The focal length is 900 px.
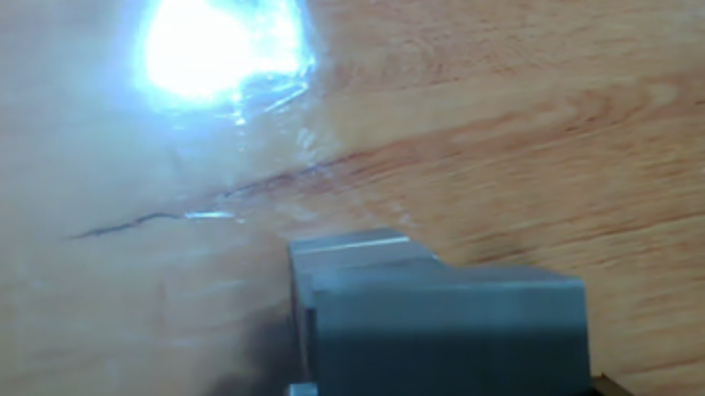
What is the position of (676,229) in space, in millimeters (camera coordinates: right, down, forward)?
(180, 18, 518)

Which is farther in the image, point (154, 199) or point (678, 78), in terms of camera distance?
point (678, 78)

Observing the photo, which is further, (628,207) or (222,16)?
(628,207)

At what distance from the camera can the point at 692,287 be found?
0.52 metres

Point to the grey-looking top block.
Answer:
(445, 333)

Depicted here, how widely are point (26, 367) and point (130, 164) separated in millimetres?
123

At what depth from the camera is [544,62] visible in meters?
0.50

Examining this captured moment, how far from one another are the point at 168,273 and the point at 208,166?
0.205ft

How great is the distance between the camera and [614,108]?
0.51 meters

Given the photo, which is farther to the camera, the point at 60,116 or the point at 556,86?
the point at 556,86

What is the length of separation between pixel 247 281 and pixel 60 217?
0.11 meters

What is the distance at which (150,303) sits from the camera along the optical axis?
48.4 centimetres

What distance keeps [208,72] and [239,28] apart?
0.03 metres

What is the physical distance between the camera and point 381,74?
49.3cm

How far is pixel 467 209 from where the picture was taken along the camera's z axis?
1.650 feet

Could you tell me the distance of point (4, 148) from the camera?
1.543 ft

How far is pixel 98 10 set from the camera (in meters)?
0.47

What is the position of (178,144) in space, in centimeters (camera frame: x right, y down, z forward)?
(-9.4, -2.9, 48.2)
